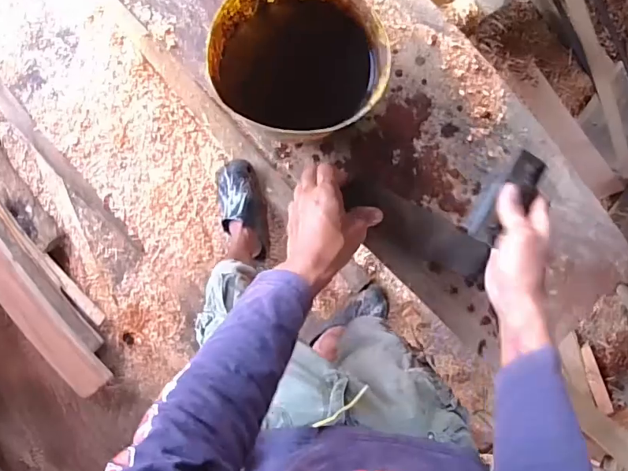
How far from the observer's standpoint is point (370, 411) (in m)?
0.565

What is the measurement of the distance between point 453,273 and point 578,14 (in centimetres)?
53.2

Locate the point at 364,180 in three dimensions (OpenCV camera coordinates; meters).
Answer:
(0.062, -0.069, 0.602)

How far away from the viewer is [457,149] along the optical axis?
59.7 cm

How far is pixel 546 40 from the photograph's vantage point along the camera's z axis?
1261 millimetres

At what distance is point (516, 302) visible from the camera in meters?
0.434

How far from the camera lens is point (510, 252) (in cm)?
44.2

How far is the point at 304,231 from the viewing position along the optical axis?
1.653ft

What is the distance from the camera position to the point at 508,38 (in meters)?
1.221

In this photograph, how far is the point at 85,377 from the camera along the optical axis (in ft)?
4.354

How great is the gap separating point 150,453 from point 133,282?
1112mm

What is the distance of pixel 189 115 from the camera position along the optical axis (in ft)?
4.194

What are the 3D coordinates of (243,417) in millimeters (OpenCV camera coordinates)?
(-60, 146, 372)

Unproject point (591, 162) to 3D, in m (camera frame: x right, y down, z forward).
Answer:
(0.668, -0.182, 1.028)

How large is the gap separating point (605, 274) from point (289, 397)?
0.492 meters

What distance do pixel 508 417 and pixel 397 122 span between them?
37.3 cm
